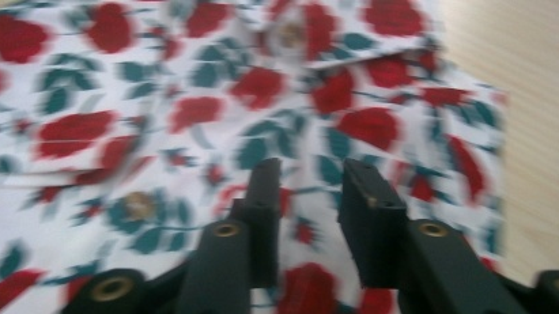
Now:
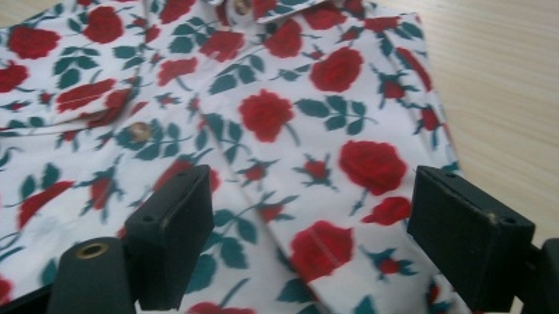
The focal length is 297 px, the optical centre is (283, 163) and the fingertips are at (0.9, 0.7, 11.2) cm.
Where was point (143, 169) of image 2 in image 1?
[138, 266]
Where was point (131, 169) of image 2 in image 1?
[122, 265]
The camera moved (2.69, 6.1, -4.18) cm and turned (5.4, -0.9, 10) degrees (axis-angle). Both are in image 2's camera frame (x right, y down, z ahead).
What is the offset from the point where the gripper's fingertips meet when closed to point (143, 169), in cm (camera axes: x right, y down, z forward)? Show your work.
Match in image 1: (138, 266)
Lens distortion: small
With the camera's turn undone = (138, 266) rotated by (-5.4, 0.9, -10) degrees = (161, 322)
Parallax in y = 322 - 169 = 153 px
Pixels from centre = 322 - 163 = 159 px
Depth = (focal length · move down - pixels from centre · move ahead) / parallax = (297 · 6.1 - 159 · (-4.18)) / 153 = (1811.7 - (-664.62)) / 153 = 2476.32 / 153 = 16.2 cm
Right of the camera = (x - centre x) · depth / focal length = (143 - 283) · 16.2 / 297 = -7.6 cm
Down from the camera = (y - centre y) · depth / focal length = (169 - 163) · 16.2 / 297 = 0.3 cm
From the fingertips = (right, down, depth) - fingertips = (-7.6, 0.3, 16.2) - (0.9, 0.7, 11.2) = (-8.5, -0.4, 5.0) cm
If I closed now, would that point be between the fingertips? no
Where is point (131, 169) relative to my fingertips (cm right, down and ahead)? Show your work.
Match in image 1: (122, 265)
Lens distortion: small
With the camera's turn undone = (122, 265) rotated by (-5.4, 0.9, -10) degrees = (145, 324)
Parallax in y = 324 - 169 = 155 px
Pixels from centre = 324 - 163 = 161 px
Depth = (focal length · move down - pixels from centre · move ahead) / parallax = (297 · 6.1 - 161 · (-4.18)) / 155 = (1811.7 - (-672.98)) / 155 = 2484.68 / 155 = 16.0 cm
Right of the camera = (x - centre x) · depth / focal length = (131 - 283) · 16.0 / 297 = -8.2 cm
Down from the camera = (y - centre y) · depth / focal length = (169 - 163) · 16.0 / 297 = 0.3 cm
From the fingertips = (right, down, depth) - fingertips = (-8.2, 0.3, 16.0) - (0.9, 0.7, 11.2) = (-9.1, -0.4, 4.8) cm
If I closed now, would that point be between the fingertips? no
